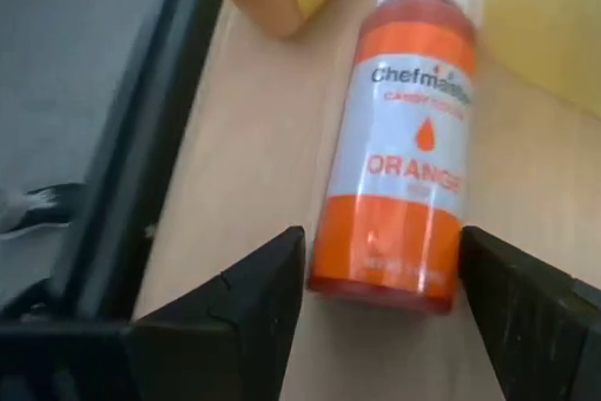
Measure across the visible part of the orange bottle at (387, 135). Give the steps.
Physical span ~ 3.0 cm
Edge pixels: (342, 129), (467, 147)
Apparent span = sqrt((467 - 342)**2 + (147 - 129)**2) = 126 px
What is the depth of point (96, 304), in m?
0.112
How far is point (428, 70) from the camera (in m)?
0.091
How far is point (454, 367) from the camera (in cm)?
10.1
